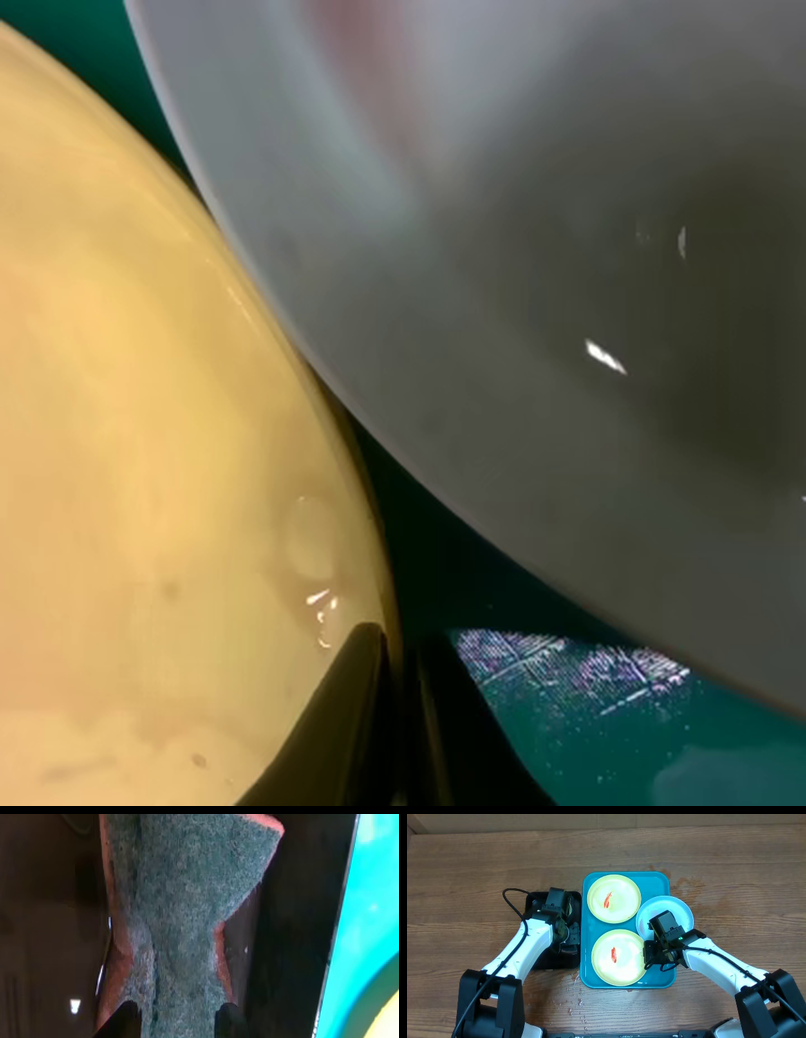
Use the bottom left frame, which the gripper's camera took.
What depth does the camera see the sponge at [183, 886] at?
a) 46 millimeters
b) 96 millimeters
b) 96 millimeters

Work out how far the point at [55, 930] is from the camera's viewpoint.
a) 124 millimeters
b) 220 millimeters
a) 124 millimeters

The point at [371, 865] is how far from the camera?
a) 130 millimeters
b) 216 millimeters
a) 130 millimeters

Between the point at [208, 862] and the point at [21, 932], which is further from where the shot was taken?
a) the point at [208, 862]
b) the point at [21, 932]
b) the point at [21, 932]

